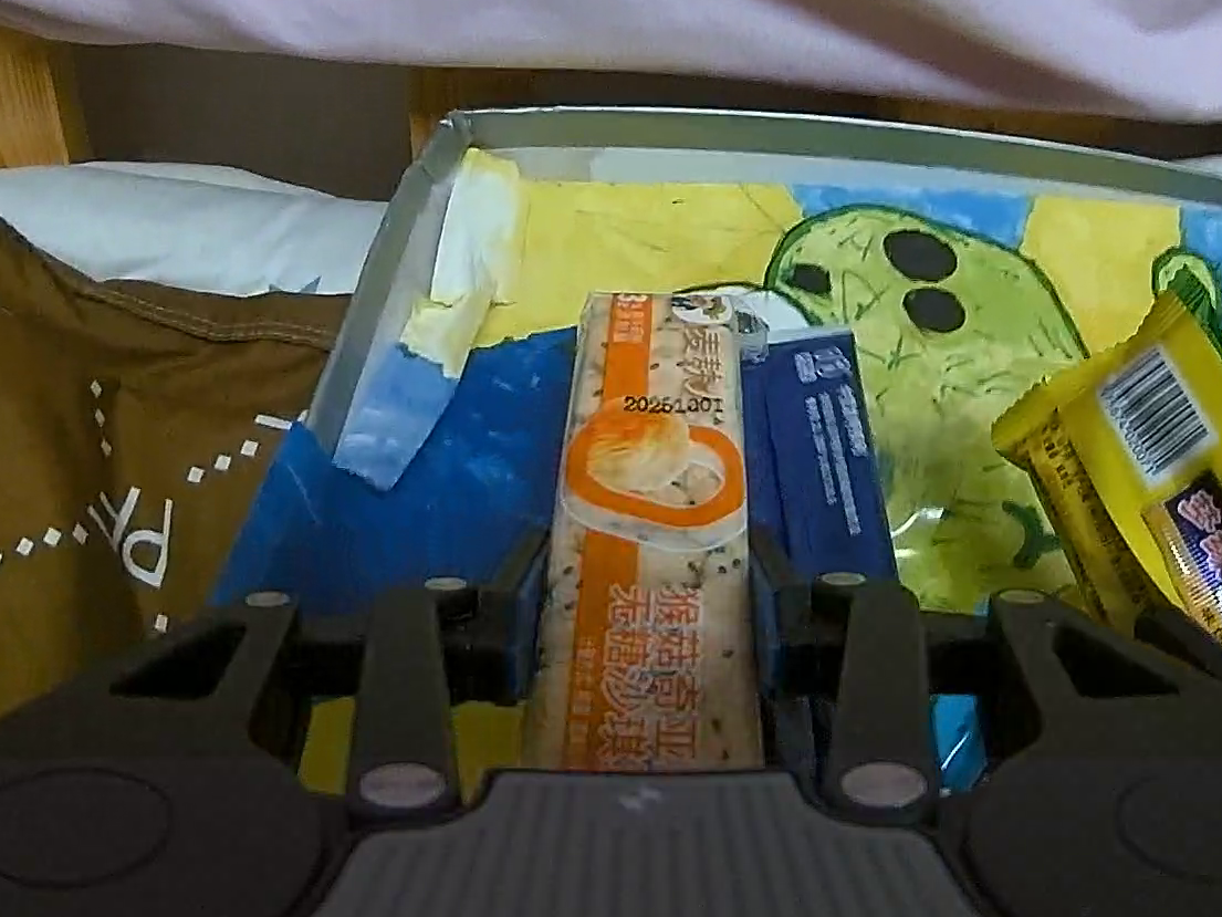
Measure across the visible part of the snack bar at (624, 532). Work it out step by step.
Physical size ~ 3.2 cm
Edges: (552, 532), (747, 532)
Apparent size = 747 - 552 = 195 px
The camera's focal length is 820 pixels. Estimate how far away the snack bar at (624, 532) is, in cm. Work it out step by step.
Distance from the camera = focal length * physical size / apparent size = 820 * 3.2 / 195 = 13.5 cm
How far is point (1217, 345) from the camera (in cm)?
13.3
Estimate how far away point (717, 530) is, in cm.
13.3
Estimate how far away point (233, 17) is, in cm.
22.0
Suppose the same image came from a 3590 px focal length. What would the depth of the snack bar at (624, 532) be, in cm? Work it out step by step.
Distance from the camera = focal length * physical size / apparent size = 3590 * 3.2 / 195 = 58.9 cm
